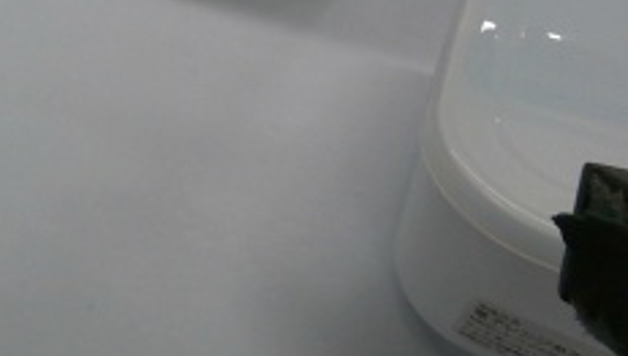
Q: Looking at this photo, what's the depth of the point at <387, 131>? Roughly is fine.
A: Roughly 22 cm.
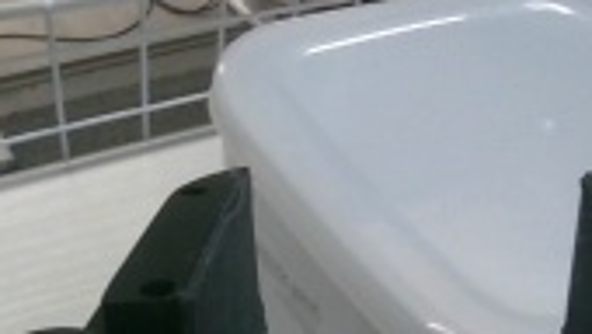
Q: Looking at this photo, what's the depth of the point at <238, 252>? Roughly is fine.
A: Roughly 10 cm.
